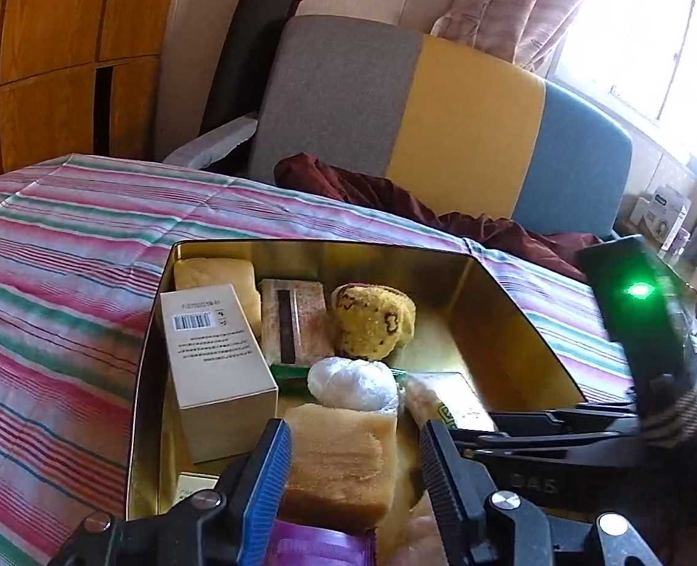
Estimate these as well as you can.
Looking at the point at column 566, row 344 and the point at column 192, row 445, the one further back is the point at column 566, row 344.
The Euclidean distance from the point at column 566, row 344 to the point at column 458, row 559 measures 0.382 m.
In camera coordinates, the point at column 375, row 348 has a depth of 0.256 m.
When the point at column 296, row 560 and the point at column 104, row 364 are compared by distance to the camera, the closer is the point at column 296, row 560.
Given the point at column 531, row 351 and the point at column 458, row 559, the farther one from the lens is the point at column 531, row 351.
